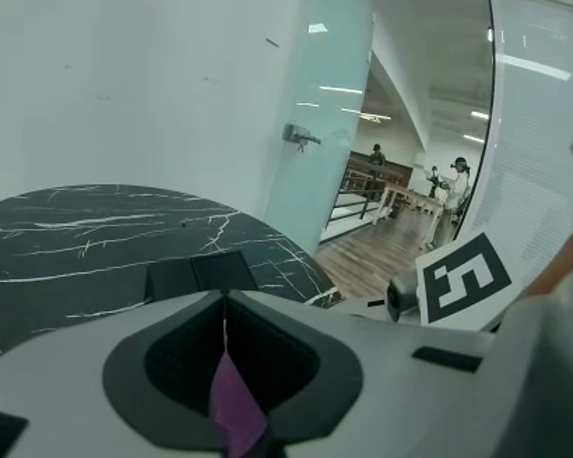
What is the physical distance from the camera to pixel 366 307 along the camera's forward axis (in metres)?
0.195

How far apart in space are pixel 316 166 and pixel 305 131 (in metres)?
0.427

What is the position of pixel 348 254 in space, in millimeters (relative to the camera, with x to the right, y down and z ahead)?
(719, 303, 2534)

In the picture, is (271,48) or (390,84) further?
(390,84)

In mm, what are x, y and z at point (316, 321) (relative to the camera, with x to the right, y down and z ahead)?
(13, 37, 85)

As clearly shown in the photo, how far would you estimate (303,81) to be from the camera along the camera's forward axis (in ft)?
3.061

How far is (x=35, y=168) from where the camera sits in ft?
1.013

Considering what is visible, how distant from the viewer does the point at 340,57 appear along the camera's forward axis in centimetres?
104.9

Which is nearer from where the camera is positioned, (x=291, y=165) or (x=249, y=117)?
(x=249, y=117)

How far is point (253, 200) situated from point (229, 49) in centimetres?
70.8

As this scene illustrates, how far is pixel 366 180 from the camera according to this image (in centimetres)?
392.4

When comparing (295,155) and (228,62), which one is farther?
(295,155)

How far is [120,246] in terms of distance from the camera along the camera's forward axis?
1.019 ft

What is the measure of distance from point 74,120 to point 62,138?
0.223 feet

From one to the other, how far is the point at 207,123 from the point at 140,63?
32.9cm

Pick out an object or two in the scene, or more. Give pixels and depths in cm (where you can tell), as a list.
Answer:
- phone (196, 272): 21.0 cm
- cloth (235, 404)

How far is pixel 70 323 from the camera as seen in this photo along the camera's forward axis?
15.9 centimetres

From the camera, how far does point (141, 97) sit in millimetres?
471
